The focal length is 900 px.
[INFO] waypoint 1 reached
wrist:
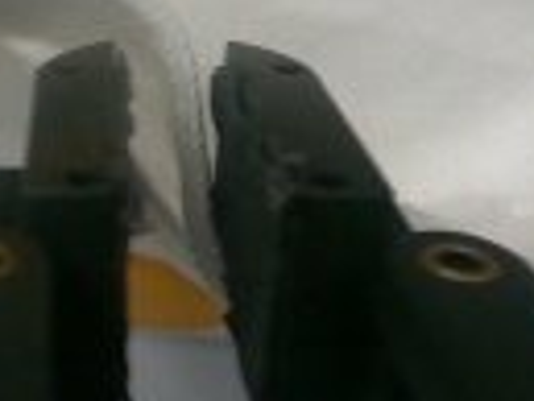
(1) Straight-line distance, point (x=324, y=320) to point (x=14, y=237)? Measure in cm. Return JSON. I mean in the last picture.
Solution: {"answer_cm": 2.7}
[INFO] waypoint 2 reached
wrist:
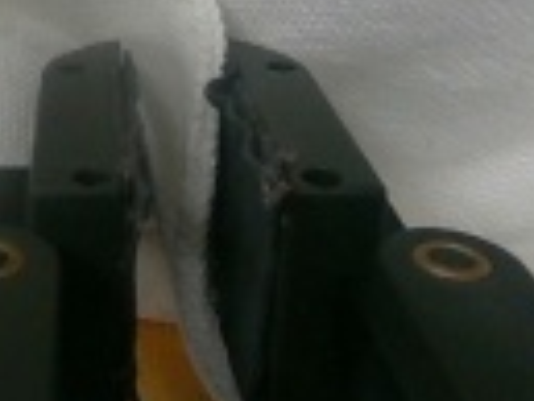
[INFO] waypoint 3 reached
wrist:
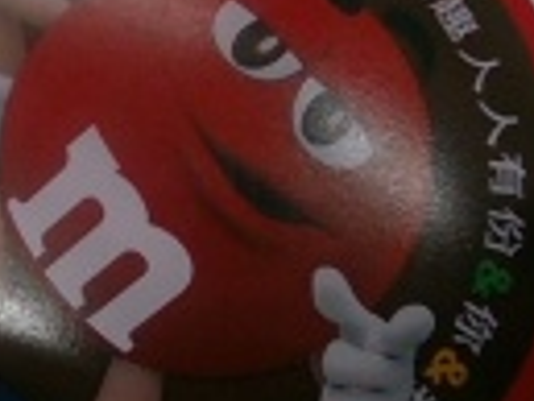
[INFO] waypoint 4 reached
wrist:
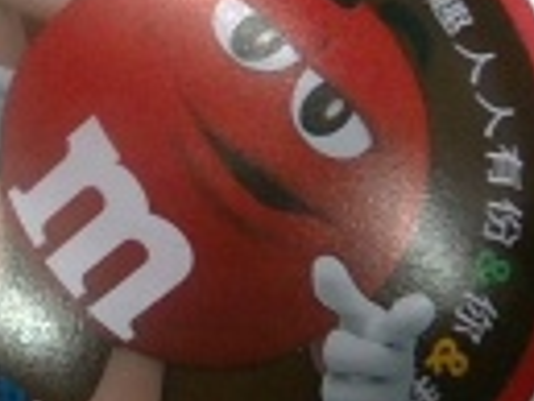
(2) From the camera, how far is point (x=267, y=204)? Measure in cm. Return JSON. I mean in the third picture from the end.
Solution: {"answer_cm": 7.4}
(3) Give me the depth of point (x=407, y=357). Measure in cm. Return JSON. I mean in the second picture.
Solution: {"answer_cm": 6.7}
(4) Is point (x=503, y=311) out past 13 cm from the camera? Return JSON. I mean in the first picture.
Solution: {"answer": false}
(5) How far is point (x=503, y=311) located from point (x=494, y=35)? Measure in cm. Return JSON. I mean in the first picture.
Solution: {"answer_cm": 8.1}
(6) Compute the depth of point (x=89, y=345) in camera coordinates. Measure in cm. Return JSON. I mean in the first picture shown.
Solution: {"answer_cm": 7.6}
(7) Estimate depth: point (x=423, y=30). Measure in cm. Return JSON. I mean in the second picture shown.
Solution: {"answer_cm": 9.9}
